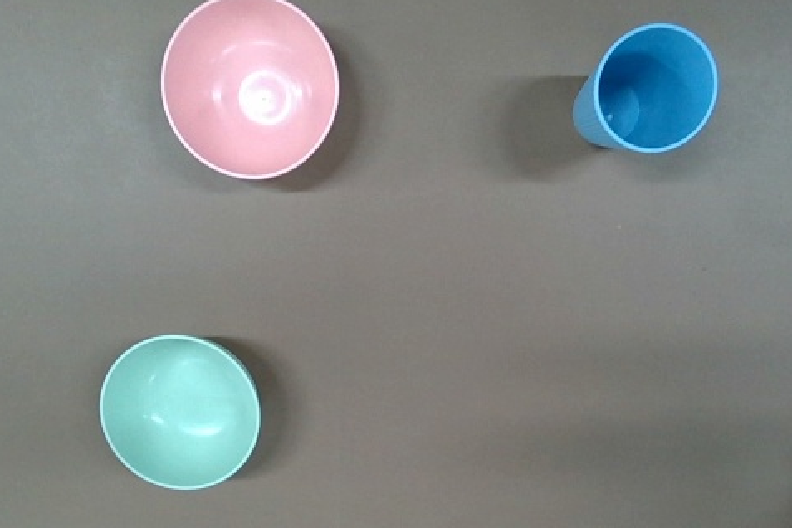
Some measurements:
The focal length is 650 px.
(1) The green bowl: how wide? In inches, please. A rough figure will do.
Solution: 5 in
